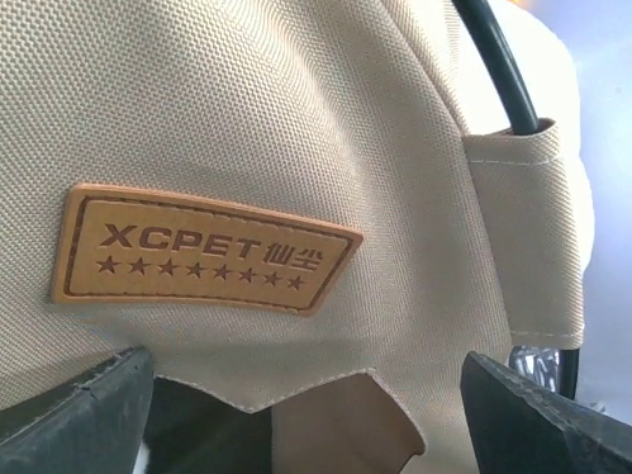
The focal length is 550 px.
The estimate for the length of the label is 71 millimetres.
